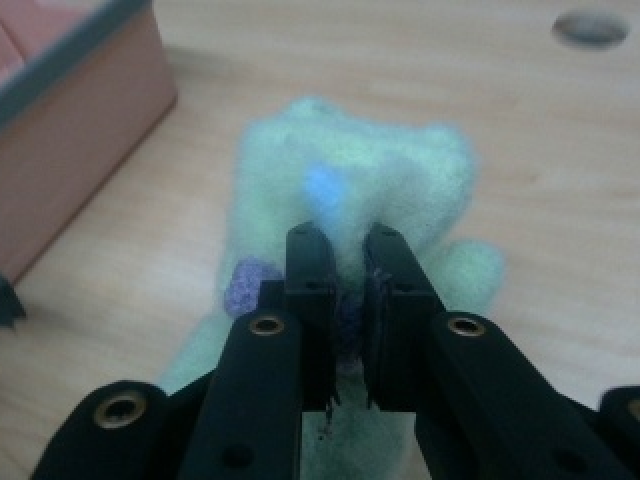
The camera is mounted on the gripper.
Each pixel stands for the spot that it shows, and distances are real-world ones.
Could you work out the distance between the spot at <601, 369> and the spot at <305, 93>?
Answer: 9.4 inches.
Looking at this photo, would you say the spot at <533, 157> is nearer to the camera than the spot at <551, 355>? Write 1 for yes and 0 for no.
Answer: 0
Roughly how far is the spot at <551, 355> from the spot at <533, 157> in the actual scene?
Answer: 4.8 inches.
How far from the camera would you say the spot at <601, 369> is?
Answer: 7.4 inches.
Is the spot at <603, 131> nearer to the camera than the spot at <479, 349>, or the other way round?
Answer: The spot at <479, 349>.
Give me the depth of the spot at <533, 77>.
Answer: 12.0 inches.
